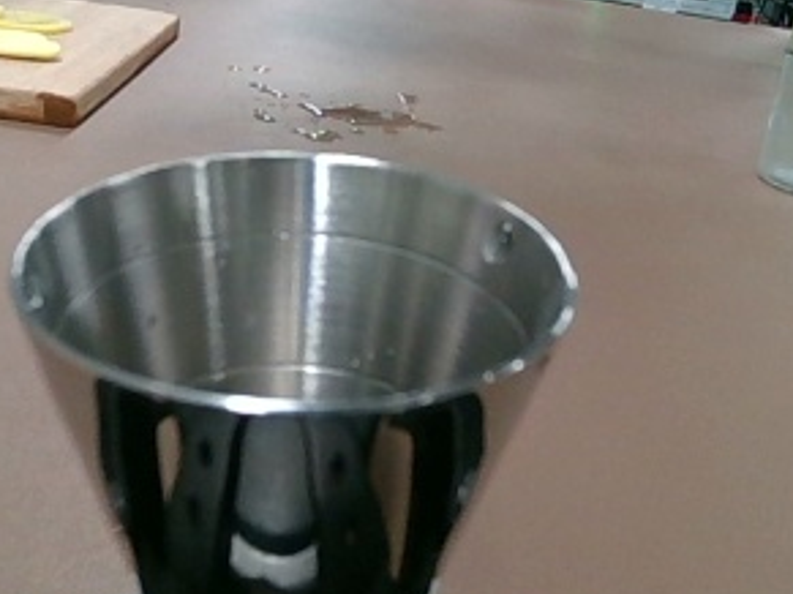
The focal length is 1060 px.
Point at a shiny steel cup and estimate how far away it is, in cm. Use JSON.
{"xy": [292, 344], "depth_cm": 12.1}
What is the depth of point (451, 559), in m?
0.247
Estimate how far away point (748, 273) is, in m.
0.488
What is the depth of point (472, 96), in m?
0.807
